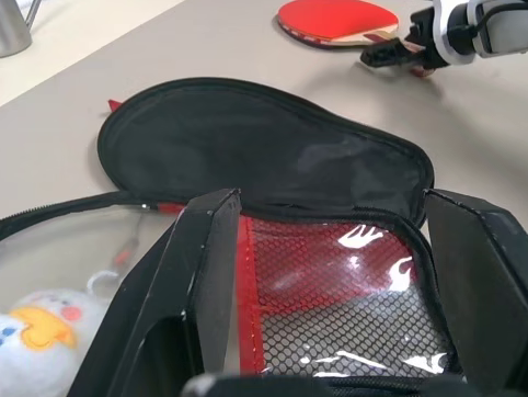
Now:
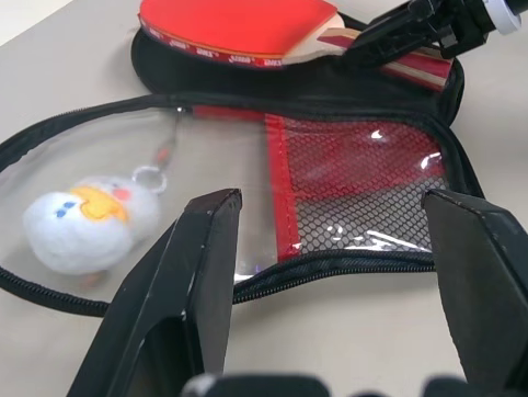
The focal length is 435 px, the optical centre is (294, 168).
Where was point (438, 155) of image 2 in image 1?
[410, 260]
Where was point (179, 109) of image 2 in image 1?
[143, 205]
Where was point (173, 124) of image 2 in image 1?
[136, 222]
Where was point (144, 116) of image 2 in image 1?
[105, 215]
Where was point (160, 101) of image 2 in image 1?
[124, 198]
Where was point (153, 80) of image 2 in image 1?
[119, 173]
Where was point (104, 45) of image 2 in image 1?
[70, 131]
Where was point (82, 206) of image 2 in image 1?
[24, 333]
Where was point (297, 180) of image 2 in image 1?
[264, 291]
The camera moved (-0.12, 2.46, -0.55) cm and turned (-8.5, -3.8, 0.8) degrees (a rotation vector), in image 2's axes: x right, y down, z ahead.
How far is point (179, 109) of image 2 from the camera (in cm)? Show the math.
In image 1: (143, 205)
Lens distortion: small
Corrected for the turn = (143, 205) rotated by (8.5, 3.8, -0.8) degrees = (175, 142)
Shift in y = 142 - 109 = 33 px
Pixels from centre = 142 - 168 = -26 px
Depth = (focal length * move down - pixels from centre * move ahead) / shift = (435 * 2.46 - (-26) * (-0.55)) / 33 = (1070.1 - 14.3) / 33 = 1055.8 / 33 = 32.0 cm
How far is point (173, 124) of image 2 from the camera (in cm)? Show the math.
In image 1: (136, 222)
Lens distortion: small
Corrected for the turn = (136, 222) rotated by (8.5, 3.8, -0.8) degrees = (169, 159)
Shift in y = 159 - 124 = 35 px
Pixels from centre = 159 - 168 = -9 px
Depth = (focal length * move down - pixels from centre * move ahead) / shift = (435 * 2.46 - (-9) * (-0.55)) / 35 = (1070.1 - 4.95) / 35 = 1065.15 / 35 = 30.4 cm
